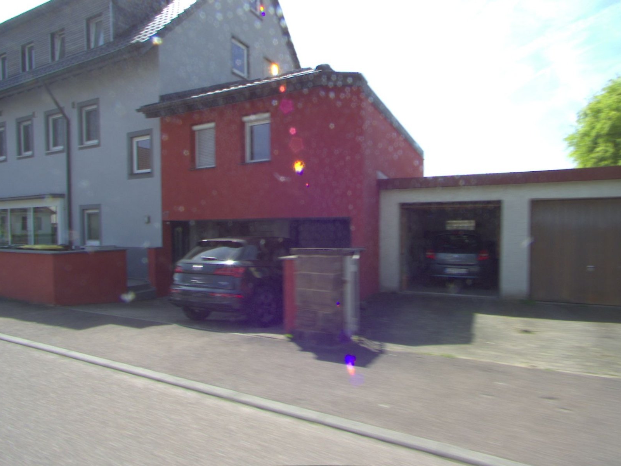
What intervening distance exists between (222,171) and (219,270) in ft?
13.6

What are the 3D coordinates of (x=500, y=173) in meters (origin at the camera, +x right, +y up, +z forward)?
(4.00, 1.20, 7.95)

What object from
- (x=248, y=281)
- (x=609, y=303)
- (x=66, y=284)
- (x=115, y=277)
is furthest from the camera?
(x=115, y=277)

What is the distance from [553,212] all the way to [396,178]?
13.6 feet

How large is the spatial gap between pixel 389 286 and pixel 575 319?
12.6 feet

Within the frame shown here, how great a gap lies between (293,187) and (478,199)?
164 inches

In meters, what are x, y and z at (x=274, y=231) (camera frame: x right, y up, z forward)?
(-1.08, 0.04, 11.44)

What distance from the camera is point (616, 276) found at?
24.6 ft

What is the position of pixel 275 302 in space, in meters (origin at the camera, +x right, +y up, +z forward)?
(-0.66, -1.28, 7.26)

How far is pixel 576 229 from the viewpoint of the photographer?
778 centimetres

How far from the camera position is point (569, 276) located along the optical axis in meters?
7.84

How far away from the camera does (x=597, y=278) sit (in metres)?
7.64

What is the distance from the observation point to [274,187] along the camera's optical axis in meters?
9.24

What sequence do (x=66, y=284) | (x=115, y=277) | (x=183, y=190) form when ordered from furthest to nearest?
(x=183, y=190), (x=115, y=277), (x=66, y=284)

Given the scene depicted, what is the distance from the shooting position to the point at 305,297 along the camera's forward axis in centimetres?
523

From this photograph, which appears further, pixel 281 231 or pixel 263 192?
pixel 281 231

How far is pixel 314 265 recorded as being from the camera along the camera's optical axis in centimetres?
519

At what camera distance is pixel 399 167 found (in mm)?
11215

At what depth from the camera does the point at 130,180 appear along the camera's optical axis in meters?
11.8

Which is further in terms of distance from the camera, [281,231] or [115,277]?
[281,231]

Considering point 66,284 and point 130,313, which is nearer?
point 130,313

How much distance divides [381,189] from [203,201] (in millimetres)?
4768

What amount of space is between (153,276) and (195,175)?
3059mm
